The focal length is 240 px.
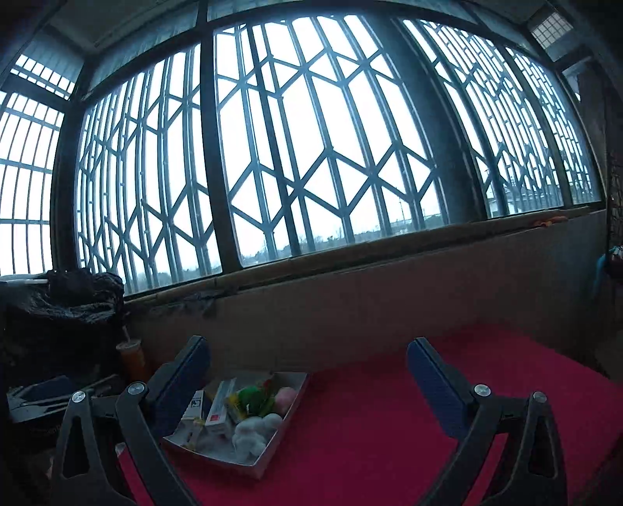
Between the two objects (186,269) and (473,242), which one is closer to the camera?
(473,242)

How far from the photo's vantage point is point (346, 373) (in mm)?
546

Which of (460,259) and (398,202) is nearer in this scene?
(460,259)

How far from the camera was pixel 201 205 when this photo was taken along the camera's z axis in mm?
819

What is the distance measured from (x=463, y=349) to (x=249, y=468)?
0.529 metres

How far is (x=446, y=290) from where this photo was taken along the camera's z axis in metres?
0.596

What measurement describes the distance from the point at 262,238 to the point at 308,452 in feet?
2.213

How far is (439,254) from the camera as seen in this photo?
0.592 meters

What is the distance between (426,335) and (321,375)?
0.314 meters

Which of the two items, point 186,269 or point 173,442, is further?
point 186,269

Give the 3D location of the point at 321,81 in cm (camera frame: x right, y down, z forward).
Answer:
(5.3, -76.8, 77.2)

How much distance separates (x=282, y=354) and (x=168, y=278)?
56.7 centimetres

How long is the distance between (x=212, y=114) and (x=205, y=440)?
3.221 ft

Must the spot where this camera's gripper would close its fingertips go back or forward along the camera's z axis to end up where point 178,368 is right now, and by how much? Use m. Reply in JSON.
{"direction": "back", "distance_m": 0.047}

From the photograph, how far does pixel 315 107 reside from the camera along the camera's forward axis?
78.1 cm

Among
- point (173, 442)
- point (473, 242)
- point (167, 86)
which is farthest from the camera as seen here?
point (167, 86)

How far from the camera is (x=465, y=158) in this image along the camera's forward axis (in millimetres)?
660

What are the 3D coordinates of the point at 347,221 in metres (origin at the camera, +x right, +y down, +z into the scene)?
(0.136, -0.161, 0.825)

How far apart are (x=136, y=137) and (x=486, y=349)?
152.1 cm

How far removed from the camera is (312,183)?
0.817 metres

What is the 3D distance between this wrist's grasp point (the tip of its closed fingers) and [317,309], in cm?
48.3

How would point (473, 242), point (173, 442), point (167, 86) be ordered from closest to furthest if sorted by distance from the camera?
point (173, 442) → point (473, 242) → point (167, 86)

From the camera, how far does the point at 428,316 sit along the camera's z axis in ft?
1.971

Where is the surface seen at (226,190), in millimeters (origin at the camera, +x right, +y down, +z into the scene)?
(-266, -251, 723)

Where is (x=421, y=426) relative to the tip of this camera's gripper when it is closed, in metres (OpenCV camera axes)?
(0.184, 0.223, 0.167)

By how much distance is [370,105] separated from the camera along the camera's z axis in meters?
0.777

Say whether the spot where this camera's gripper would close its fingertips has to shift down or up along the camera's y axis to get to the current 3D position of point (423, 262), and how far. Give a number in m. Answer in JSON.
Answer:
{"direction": "up", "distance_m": 0.051}
